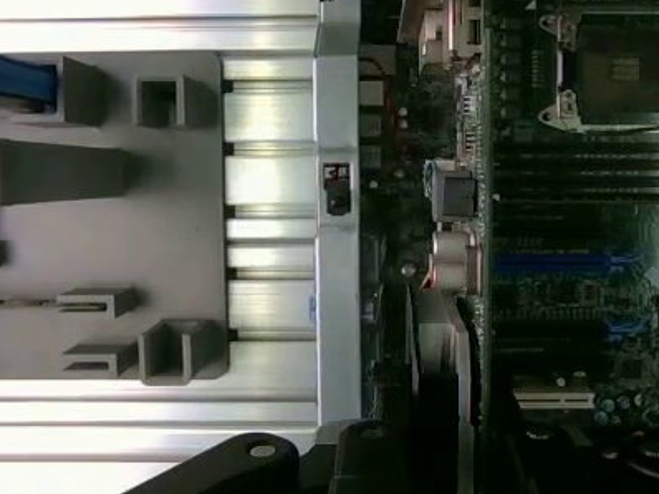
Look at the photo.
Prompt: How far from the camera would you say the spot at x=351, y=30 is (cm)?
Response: 24.9

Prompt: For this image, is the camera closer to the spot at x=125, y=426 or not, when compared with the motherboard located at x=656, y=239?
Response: Nope

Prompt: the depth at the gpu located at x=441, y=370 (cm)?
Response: 13.3

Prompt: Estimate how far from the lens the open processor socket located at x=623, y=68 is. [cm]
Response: 36.4

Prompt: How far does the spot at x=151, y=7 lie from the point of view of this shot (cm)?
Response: 41.7

